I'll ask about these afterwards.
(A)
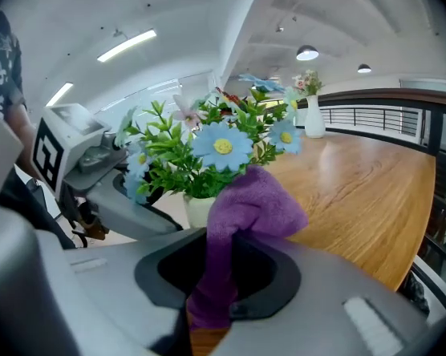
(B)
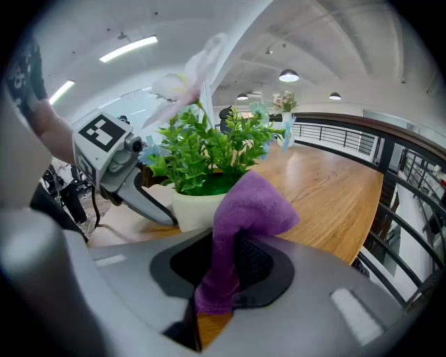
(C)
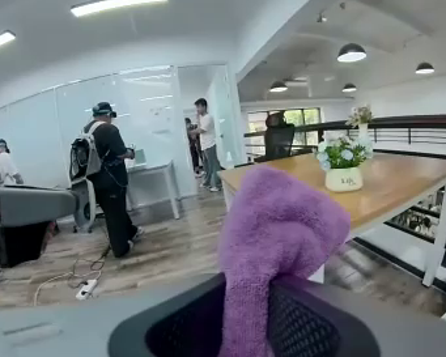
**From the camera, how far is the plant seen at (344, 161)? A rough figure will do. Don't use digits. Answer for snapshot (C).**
Fifty-five centimetres

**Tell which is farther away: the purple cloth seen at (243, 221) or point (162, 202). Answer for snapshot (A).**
Point (162, 202)

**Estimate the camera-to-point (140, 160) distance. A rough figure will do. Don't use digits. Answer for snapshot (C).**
Three hundred thirty-two centimetres

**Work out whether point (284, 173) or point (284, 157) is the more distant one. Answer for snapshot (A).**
Point (284, 157)

